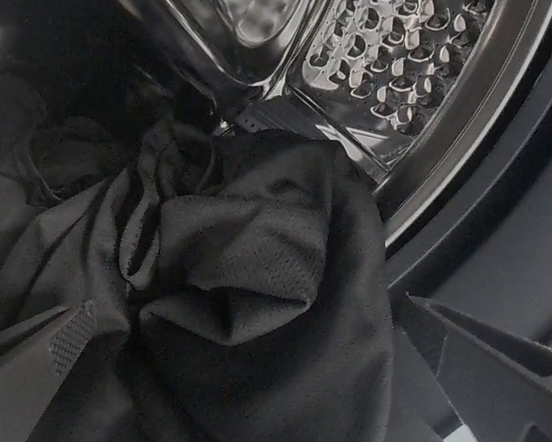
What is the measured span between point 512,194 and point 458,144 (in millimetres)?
31

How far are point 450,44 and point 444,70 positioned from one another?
21 mm

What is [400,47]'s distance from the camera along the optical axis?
0.240 metres

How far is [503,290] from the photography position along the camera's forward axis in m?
0.121

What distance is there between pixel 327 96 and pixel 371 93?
0.158 ft

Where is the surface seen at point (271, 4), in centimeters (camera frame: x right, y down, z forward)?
(0.0, -20.6, 27.3)

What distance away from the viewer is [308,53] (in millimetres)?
309

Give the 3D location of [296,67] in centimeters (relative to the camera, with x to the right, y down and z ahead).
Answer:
(2.4, -15.9, 32.2)

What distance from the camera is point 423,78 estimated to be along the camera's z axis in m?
0.236

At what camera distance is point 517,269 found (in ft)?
0.384

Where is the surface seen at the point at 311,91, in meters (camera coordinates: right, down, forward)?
(0.038, -0.129, 0.316)

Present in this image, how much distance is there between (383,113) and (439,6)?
99 mm

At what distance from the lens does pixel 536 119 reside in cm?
10.3

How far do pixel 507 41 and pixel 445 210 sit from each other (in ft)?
0.245

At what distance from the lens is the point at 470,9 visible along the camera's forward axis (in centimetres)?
18.8

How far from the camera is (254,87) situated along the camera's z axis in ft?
1.034

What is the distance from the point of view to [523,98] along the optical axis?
10.7 cm

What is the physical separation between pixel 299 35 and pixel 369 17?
0.277 ft
